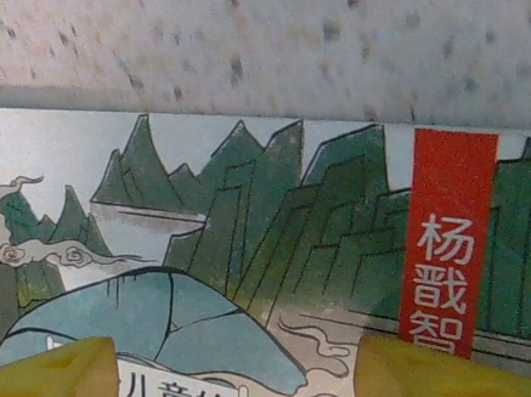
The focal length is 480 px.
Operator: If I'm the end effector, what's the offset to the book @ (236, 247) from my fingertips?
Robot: 0 centimeters to the right, then 1 centimeter up, then 2 centimeters forward
